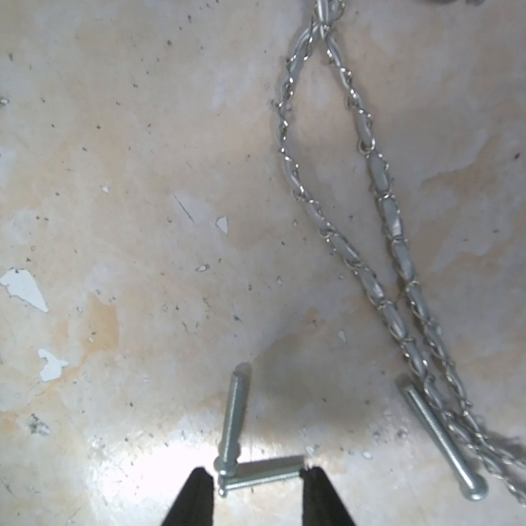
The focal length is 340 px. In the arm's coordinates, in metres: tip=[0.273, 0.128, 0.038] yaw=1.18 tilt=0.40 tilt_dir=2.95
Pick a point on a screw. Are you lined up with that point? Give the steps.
Screw: pixel (224, 465)
Going straight down, the gripper lands at: (245, 440)
Error right in the picture ≈ -0.007 m
Error up in the picture ≈ -0.008 m
Picture right, in the arm's axes = (cos(yaw), sin(yaw)) = (cos(1.18), sin(1.18)) = (0.381, 0.925)
Picture up, in the arm's axes = (-sin(yaw), cos(yaw)) = (-0.925, 0.381)
Move = error right × picture right + error up × picture up = -0.007 × (0.381, 0.925) + (-0.008) × (-0.925, 0.381) = (0.005, -0.010) m
Target = tip + move = (0.273, 0.128) + (0.005, -0.010) = (0.278, 0.118) m
Length of the move = √(0.005² + (-0.010)²) = 0.011 m
Lined up (within 0.02 m)? 0.011 < 0.02, so yes
